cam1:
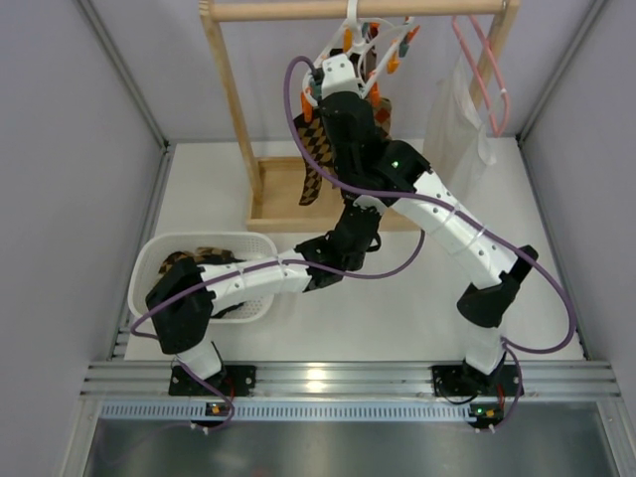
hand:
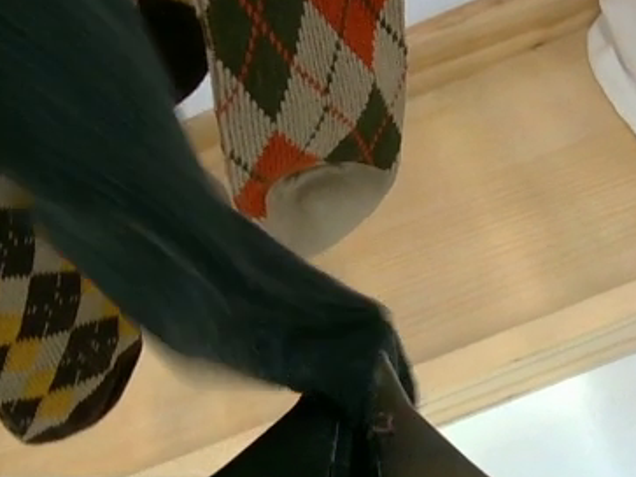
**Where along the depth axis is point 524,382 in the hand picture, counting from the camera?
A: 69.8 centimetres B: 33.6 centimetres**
B

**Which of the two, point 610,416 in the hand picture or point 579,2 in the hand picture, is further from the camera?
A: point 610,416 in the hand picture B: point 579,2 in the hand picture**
B

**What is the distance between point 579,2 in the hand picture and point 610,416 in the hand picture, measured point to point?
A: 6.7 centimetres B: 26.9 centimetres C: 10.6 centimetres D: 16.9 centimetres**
B

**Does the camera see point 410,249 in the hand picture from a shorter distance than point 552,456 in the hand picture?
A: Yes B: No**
B

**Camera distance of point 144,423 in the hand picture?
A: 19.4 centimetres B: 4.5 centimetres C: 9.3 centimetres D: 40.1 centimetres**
D

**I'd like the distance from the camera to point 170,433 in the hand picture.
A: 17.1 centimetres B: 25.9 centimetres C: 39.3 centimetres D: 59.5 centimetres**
C

